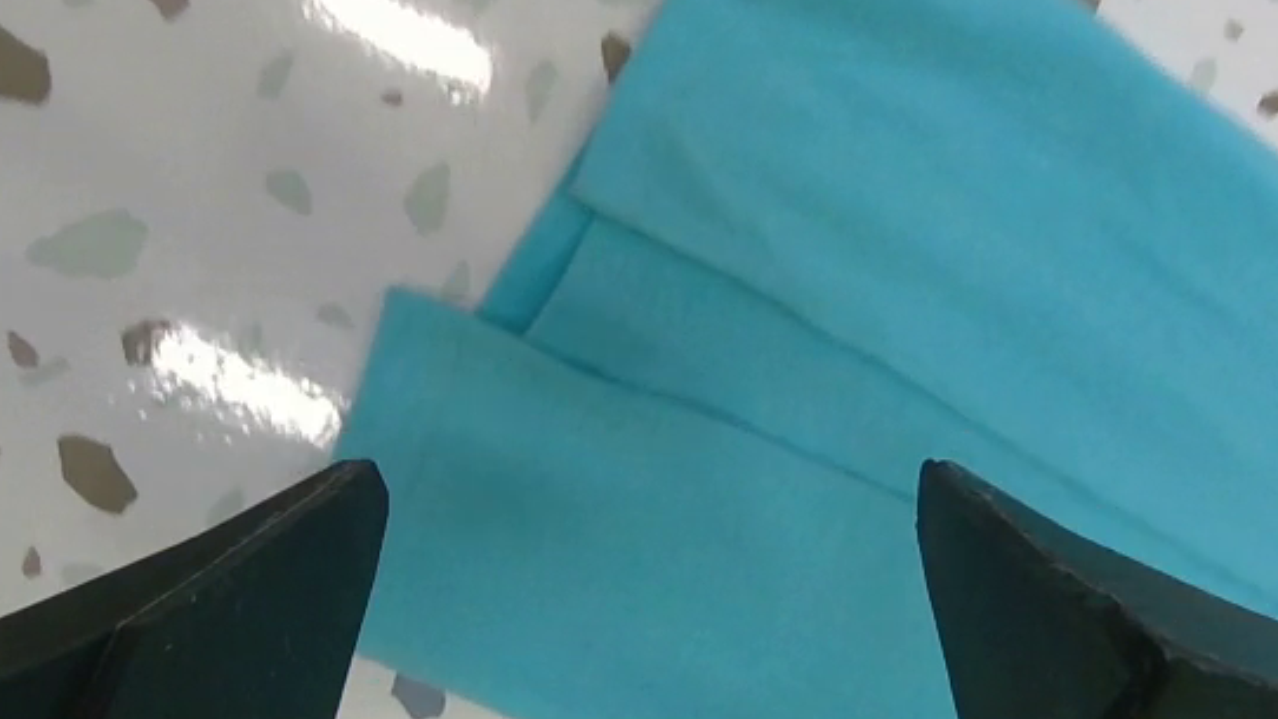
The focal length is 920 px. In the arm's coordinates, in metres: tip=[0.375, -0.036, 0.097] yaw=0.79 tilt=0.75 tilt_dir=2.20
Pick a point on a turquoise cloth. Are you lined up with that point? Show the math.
Turquoise cloth: at (887, 215)
Going straight down, the gripper lands at: (610, 393)
Gap right in the picture ≈ 0.070 m
Gap up in the picture ≈ 0.043 m
Picture right, in the arm's axes = (cos(yaw), sin(yaw)) = (cos(0.79), sin(0.79)) = (0.704, 0.710)
Picture up, in the arm's axes = (-sin(yaw), cos(yaw)) = (-0.710, 0.704)
Move = gap right × picture right + gap up × picture up = 0.070 × (0.704, 0.710) + 0.043 × (-0.710, 0.704) = (0.019, 0.080) m
Target = tip + move = (0.375, -0.036) + (0.019, 0.080) = (0.394, 0.044) m
Distance to move = √(0.019² + 0.080²) = 0.082 m
Lined up (within 0.02 m)? 0.082 ≥ 0.02, so no
